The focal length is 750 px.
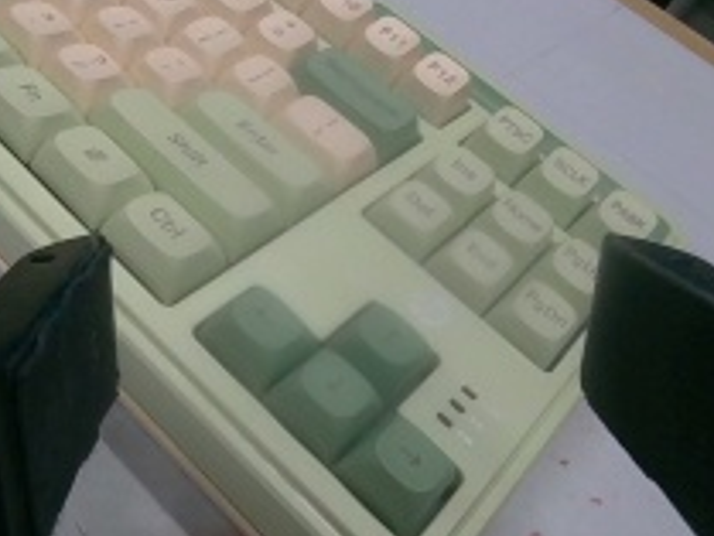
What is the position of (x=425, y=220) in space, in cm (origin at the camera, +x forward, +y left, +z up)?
(18.2, -1.6, 1.2)

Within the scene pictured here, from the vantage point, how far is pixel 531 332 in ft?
0.571

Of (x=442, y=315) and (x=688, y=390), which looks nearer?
(x=688, y=390)

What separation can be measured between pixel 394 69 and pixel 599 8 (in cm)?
24.1

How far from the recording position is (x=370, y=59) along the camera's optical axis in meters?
0.218

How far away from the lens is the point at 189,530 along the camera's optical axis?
143mm

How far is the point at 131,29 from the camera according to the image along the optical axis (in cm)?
18.8

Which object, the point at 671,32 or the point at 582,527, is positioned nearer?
the point at 582,527

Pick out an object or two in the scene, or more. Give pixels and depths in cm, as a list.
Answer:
- green arrow keys [333,380]: 14.3 cm

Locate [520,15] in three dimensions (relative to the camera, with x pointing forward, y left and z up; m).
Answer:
(0.366, -0.078, 0.122)

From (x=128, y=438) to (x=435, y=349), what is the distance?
0.224 feet

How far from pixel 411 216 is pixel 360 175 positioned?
0.019 metres

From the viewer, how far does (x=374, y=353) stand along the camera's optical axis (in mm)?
152

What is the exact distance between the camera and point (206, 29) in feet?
0.653

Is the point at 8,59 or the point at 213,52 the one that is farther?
the point at 213,52

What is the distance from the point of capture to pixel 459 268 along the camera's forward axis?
0.584 feet

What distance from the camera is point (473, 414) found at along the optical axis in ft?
0.521

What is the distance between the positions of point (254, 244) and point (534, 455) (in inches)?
2.94
